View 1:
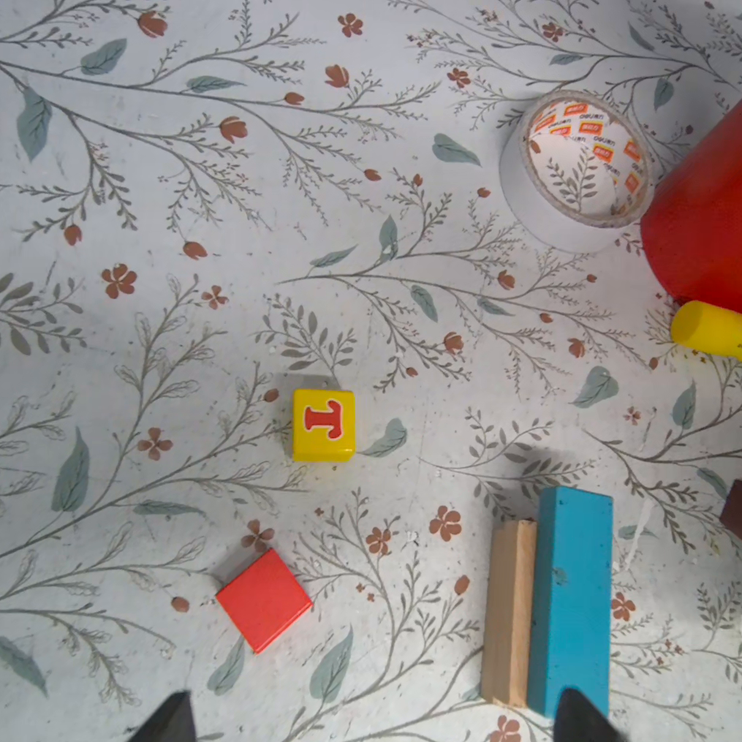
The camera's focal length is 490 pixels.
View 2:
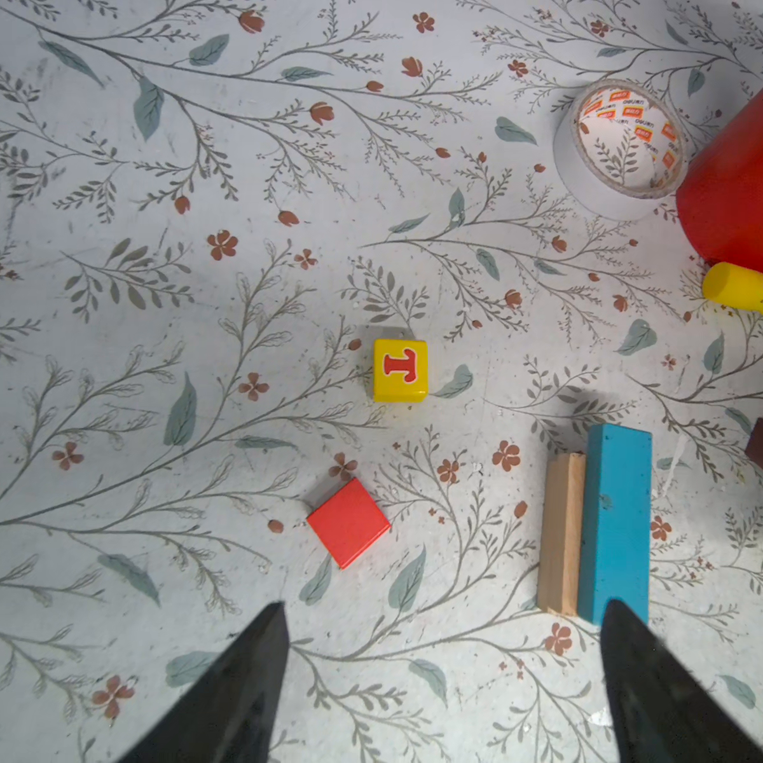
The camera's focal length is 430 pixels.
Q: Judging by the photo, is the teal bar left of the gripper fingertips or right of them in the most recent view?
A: Right
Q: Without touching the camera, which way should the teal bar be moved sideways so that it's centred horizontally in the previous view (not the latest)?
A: Left
